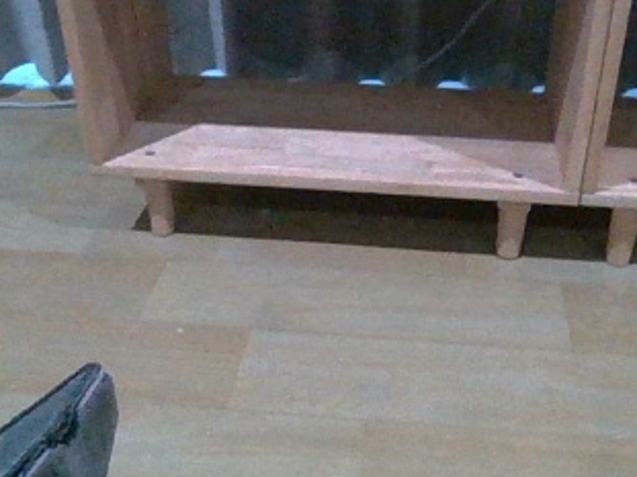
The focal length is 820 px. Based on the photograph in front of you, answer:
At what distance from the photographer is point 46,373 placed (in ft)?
2.86

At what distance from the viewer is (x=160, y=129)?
1146mm

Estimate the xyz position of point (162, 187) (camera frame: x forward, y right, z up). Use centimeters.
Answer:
(106.1, -19.8, 6.6)

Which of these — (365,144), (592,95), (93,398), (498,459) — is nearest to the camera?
(93,398)

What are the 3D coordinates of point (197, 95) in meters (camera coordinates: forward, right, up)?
(1.238, -0.180, 0.215)

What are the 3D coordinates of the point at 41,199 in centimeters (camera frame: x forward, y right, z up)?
(115.7, -38.3, 5.4)

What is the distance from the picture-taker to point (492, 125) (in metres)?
1.15

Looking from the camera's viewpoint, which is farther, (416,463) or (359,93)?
(359,93)

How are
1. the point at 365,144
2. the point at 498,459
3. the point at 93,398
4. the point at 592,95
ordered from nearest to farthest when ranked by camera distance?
the point at 93,398 → the point at 498,459 → the point at 592,95 → the point at 365,144

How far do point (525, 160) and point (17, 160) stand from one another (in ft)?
2.45

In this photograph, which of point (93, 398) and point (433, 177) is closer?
point (93, 398)

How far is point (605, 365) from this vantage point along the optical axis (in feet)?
2.80

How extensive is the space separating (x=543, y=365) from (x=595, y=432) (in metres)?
0.10

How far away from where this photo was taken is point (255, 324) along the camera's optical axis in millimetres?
927

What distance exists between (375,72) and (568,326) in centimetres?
58.2

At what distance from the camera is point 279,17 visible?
1.29 metres

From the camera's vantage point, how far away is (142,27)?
3.672 ft

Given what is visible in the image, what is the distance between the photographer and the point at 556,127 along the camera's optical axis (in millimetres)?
1091

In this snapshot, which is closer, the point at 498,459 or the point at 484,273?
the point at 498,459

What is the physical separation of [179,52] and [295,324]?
1.988 ft

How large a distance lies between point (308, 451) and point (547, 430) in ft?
0.77

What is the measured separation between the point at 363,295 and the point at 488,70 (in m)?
0.51

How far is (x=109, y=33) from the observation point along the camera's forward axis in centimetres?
103.6
